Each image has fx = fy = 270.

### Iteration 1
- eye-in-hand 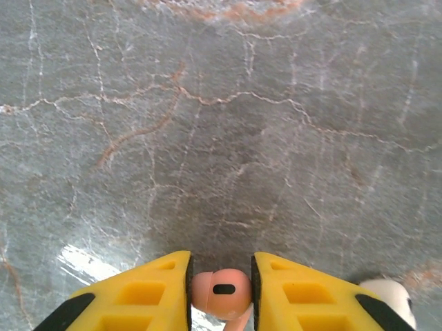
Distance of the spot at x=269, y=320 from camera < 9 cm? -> Yes

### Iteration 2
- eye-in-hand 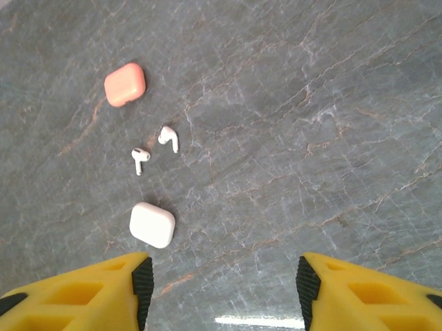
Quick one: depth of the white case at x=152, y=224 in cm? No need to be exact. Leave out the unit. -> 31
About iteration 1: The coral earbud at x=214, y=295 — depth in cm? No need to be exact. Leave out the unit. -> 8
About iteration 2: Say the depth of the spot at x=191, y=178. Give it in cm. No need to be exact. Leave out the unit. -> 31
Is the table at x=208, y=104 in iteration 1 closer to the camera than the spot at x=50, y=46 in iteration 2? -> Yes
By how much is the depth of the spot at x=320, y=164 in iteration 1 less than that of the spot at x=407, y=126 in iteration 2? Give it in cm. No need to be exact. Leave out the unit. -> 13
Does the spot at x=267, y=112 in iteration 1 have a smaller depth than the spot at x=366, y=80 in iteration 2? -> Yes
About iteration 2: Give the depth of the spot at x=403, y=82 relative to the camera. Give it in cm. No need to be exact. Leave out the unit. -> 23
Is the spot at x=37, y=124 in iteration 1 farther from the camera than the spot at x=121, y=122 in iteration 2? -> No
